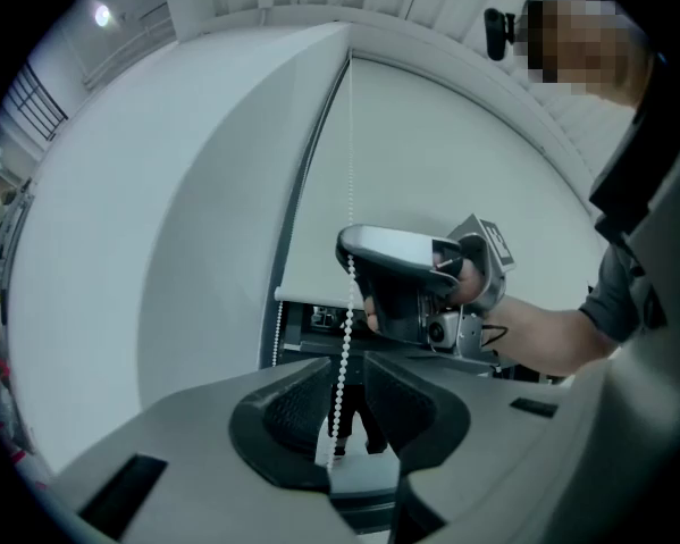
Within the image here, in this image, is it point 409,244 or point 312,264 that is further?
point 312,264

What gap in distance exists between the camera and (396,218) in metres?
0.330

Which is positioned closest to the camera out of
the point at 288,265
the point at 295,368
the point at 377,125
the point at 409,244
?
the point at 295,368

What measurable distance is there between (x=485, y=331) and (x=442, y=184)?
386mm

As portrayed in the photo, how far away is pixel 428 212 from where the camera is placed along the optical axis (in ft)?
1.132

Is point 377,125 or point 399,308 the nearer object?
point 399,308

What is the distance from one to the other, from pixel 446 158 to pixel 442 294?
0.490m

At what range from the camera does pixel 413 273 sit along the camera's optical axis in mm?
137

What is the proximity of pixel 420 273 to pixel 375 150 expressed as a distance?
38.6cm

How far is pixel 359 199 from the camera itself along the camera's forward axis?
1.081 feet

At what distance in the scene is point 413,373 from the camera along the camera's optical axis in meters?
0.066

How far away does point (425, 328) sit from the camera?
0.165 metres

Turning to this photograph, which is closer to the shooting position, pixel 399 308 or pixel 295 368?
pixel 295 368

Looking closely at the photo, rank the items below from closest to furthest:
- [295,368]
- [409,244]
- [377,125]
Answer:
[295,368], [409,244], [377,125]

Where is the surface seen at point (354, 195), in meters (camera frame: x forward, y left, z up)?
(0.330, -0.030, 0.155)

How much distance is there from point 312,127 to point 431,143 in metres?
0.358

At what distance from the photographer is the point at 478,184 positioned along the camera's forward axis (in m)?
0.404

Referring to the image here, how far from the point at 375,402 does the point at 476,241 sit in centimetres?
16.2

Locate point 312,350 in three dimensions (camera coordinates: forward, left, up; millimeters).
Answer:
(256, 44, -125)

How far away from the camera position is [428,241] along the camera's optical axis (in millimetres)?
135

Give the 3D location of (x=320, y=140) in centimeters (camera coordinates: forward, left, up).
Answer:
(36.0, 4.9, 32.4)

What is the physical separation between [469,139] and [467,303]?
2.493 feet

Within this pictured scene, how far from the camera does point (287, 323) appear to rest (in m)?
0.266
